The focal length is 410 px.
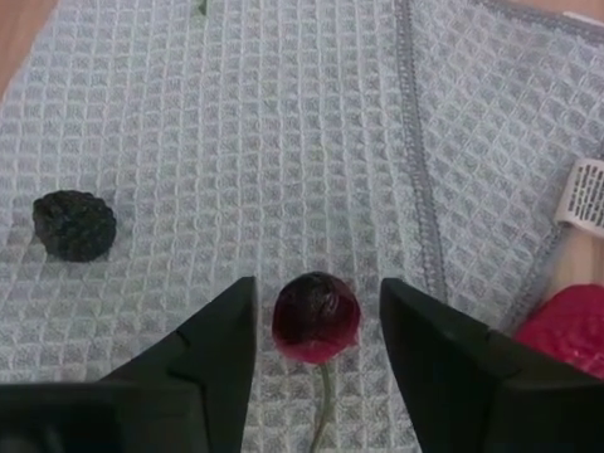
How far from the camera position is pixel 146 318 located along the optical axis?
0.12m

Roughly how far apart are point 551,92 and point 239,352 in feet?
0.45

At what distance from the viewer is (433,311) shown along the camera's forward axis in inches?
3.38

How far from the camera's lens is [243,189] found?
13.5 centimetres

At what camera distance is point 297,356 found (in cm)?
10.5

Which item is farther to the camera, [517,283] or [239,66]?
[239,66]

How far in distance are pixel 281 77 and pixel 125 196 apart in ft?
0.23

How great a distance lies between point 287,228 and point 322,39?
74mm

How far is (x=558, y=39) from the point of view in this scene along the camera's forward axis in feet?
0.48

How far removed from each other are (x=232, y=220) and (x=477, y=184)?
0.267ft

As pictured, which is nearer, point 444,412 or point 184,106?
point 444,412

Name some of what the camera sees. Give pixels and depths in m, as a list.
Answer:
- dark red cherry (317, 316): 0.101 m
- grey waffle cloth (266, 150): 0.140 m
- red strawberry (602, 332): 0.100 m
- black bumpy berry (74, 225): 0.120 m

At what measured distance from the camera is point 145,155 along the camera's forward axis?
14.0cm

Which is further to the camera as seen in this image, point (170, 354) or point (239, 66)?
point (239, 66)

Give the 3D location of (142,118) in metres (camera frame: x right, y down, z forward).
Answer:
(-0.057, -0.038, 0.144)

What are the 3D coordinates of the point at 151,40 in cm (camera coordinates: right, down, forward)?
(-5.7, -7.1, 15.3)

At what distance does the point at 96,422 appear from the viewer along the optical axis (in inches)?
1.32

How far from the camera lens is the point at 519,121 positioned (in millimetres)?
142
